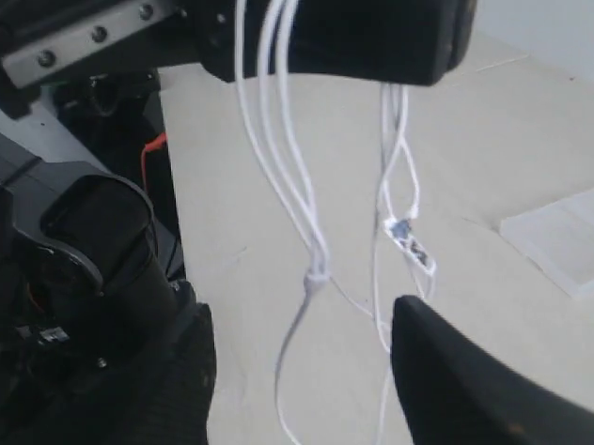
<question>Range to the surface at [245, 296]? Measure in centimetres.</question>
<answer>52.4</answer>
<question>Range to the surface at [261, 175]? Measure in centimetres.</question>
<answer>70.4</answer>
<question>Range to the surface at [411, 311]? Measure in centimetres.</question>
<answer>10.6</answer>
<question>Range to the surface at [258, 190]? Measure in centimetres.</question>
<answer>67.6</answer>
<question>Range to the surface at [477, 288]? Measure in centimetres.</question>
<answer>48.5</answer>
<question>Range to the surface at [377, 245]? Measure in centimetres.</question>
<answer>55.2</answer>
